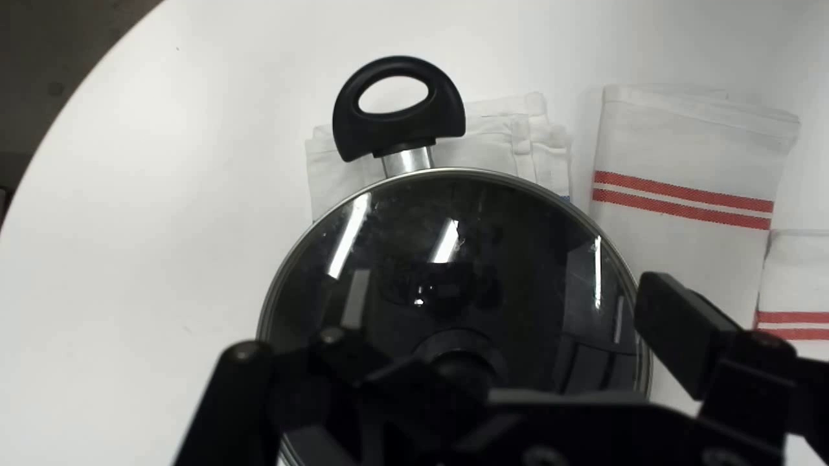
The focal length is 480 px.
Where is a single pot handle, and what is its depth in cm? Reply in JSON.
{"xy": [402, 130], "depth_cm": 29.2}
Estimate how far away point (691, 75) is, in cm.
39.2
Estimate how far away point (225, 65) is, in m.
0.400
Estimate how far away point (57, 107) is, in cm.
121.8
